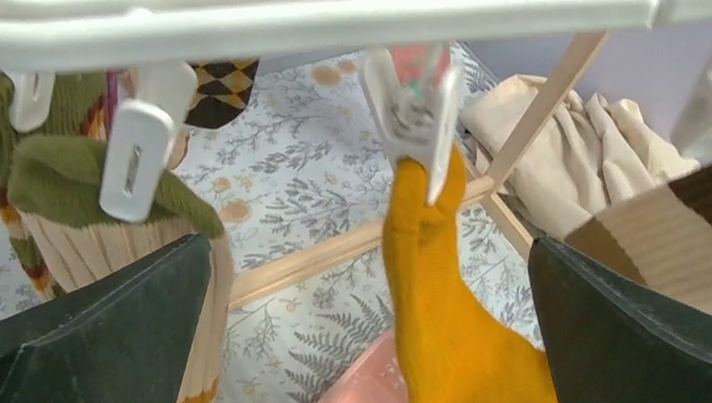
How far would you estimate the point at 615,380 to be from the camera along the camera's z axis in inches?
3.77

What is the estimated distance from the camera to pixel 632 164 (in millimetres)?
668

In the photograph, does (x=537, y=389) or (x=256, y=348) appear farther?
(x=256, y=348)

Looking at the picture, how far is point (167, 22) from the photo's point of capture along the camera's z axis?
0.12m

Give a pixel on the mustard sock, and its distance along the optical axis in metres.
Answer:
(461,351), 0.233 metres

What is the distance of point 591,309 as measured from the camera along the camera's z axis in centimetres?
10.5

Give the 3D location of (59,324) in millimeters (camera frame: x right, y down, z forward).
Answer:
(-44, 18, 87)

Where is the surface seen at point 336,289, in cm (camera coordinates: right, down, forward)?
(-1.9, 9.0, 59.0)

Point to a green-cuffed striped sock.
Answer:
(83, 180)

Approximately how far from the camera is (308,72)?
0.77 m

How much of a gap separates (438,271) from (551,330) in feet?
0.28

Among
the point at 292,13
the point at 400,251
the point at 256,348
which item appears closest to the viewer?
the point at 292,13

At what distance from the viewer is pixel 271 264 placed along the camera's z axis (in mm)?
538

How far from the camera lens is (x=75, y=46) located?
4.68 inches

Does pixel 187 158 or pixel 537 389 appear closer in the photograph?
pixel 537 389

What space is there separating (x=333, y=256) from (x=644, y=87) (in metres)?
0.49

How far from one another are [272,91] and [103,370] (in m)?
0.67

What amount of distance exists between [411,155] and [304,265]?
38.9 cm

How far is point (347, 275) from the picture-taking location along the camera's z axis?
0.60 m
